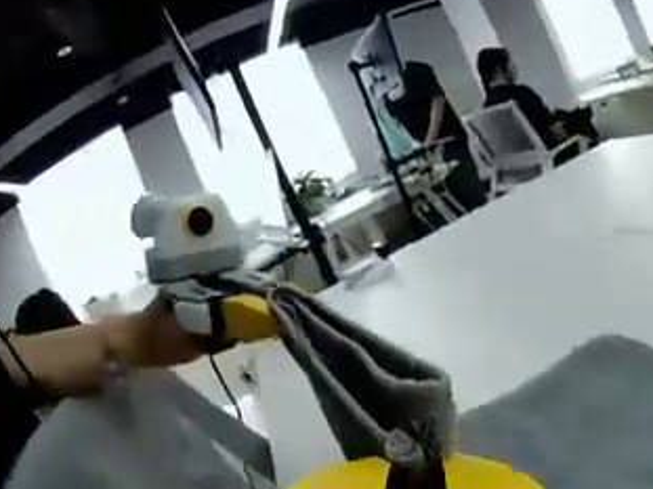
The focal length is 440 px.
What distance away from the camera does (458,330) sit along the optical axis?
0.532 m

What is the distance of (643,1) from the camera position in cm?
447.0

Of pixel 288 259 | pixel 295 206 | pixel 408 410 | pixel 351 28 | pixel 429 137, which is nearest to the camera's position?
pixel 408 410

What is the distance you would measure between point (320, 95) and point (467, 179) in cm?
284.1

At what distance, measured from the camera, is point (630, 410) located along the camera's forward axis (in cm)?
23.2

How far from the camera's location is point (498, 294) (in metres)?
0.570

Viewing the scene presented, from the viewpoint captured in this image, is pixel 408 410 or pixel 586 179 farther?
pixel 586 179

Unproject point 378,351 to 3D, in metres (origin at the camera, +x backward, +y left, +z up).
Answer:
(-0.135, -0.016, -0.033)

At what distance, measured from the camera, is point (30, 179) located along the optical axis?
14.866 feet

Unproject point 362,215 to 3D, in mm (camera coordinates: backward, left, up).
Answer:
(-2615, -210, 174)

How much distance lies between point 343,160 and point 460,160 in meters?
2.481

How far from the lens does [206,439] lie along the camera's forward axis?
415mm

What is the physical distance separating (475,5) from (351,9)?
1.477m

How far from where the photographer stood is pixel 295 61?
502.2cm

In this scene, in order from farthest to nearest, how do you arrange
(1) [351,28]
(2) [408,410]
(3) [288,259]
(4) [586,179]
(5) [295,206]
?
(1) [351,28] → (5) [295,206] → (3) [288,259] → (4) [586,179] → (2) [408,410]

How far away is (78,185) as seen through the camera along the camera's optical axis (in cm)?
464.9

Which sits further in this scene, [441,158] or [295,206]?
[441,158]

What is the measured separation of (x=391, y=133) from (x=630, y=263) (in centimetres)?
193.7

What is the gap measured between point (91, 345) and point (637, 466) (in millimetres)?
451

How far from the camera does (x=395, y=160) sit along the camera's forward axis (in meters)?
2.272

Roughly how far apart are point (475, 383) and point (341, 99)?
5.037 metres

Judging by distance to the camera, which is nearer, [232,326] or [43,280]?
[232,326]

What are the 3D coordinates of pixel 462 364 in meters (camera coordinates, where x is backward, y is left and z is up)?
(-0.454, -0.146, -0.131)
